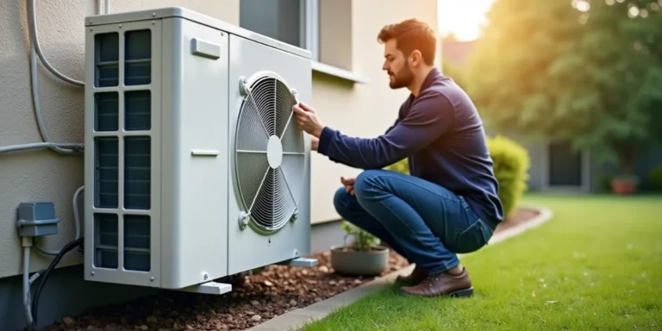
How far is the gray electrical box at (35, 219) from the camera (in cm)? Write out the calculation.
Edge pixels: (16, 219), (59, 219)
Real size ≈ 14.0 cm
Size in the image = 59 - 16 = 43 px
Focal length ≈ 670 px
Distance from the camera = focal length × real size / size in the image = 670 × 14.0 / 43 = 218.1 cm
